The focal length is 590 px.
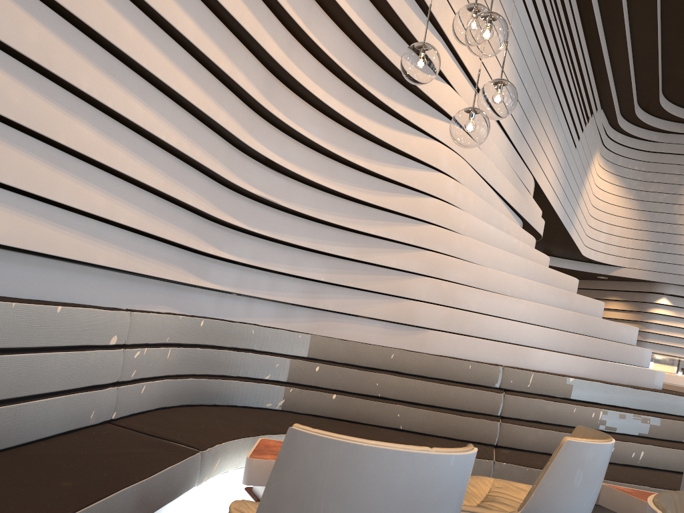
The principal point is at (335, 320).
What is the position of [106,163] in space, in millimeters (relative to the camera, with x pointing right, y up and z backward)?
(-834, 570, -2149)

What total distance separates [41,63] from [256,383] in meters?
2.38

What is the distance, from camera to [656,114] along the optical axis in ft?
34.3

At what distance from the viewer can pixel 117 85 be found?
81.4 inches

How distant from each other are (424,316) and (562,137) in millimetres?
4380

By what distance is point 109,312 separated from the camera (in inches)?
102

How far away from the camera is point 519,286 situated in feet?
15.4

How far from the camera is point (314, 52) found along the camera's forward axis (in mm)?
2987

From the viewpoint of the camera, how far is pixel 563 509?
2.19 m

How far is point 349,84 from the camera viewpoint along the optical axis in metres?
3.32

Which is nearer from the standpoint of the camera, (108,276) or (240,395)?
(108,276)

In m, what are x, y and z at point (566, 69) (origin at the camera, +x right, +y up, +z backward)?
(2.69, 2.91, -6.83)

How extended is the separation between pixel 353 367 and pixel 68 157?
241 cm

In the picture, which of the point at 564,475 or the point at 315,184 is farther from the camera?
the point at 315,184

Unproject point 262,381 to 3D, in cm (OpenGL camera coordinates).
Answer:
(-47, -40, -382)

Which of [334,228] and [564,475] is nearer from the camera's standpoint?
[564,475]

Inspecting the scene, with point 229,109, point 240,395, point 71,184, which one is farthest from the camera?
point 240,395

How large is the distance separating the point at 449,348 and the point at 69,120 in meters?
2.97

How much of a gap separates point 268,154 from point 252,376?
1.43m

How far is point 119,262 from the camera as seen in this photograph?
2.50 metres

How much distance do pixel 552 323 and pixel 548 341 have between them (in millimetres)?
176

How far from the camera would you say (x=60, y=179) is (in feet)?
6.56

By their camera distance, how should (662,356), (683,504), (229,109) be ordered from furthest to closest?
(662,356)
(229,109)
(683,504)
